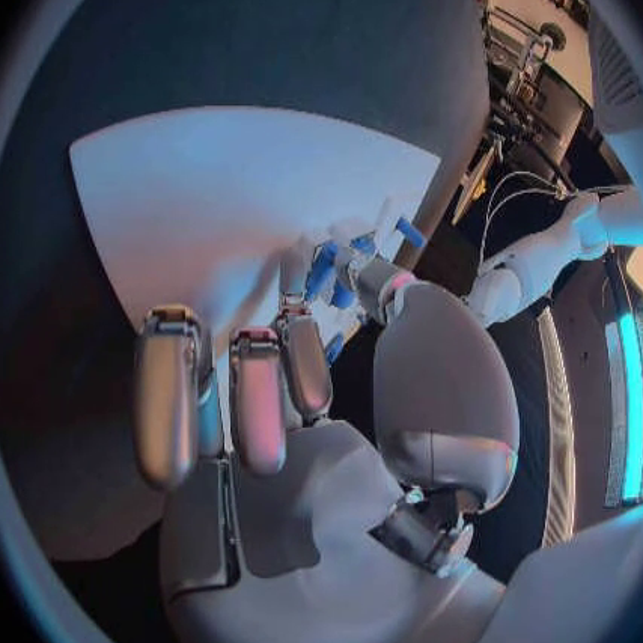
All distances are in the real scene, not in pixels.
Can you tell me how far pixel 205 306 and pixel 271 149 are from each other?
0.078m

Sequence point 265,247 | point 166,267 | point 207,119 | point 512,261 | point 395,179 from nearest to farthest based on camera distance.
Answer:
1. point 207,119
2. point 166,267
3. point 265,247
4. point 395,179
5. point 512,261

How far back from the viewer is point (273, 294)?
0.505ft

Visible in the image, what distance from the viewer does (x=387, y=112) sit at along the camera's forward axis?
116 mm

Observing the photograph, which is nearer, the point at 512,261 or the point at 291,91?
the point at 291,91

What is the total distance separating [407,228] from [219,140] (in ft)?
0.779

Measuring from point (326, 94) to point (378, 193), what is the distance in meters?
0.114

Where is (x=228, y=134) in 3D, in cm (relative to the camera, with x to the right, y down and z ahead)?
(-3.9, -6.1, 6.4)

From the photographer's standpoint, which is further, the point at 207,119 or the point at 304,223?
the point at 304,223

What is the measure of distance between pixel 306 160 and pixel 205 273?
0.247 ft

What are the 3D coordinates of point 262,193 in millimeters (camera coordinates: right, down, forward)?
(-31, -53, 95)

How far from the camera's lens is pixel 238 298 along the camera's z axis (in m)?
0.127

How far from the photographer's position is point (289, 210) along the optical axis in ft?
0.379

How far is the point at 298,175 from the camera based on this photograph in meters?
0.104

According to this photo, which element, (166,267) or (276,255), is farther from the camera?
(276,255)

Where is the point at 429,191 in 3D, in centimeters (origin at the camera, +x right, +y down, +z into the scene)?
(20.1, -19.2, 30.9)

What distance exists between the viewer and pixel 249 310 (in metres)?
0.143

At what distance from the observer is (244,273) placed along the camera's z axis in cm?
11.9

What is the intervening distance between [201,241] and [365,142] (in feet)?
0.406

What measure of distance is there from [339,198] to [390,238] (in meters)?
0.161

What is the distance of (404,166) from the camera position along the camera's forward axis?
0.184m

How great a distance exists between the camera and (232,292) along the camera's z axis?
120 millimetres

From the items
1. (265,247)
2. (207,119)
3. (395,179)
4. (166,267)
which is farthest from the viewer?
(395,179)
